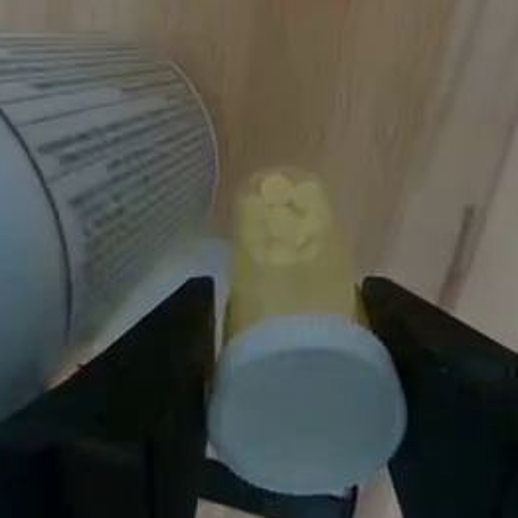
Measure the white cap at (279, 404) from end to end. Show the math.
True size ≈ 2.4 cm
Endpoints: (210, 404), (404, 404)
Size in pixels = 404 - 210 = 194 px
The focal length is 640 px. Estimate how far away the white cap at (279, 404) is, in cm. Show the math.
Distance = focal length * true size / size in pixels = 640 * 2.4 / 194 = 7.9 cm
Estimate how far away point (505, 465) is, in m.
0.061
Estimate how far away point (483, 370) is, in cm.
7.2
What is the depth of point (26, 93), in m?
0.084
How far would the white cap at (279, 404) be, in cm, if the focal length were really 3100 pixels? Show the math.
Distance = focal length * true size / size in pixels = 3100 * 2.4 / 194 = 38.4 cm
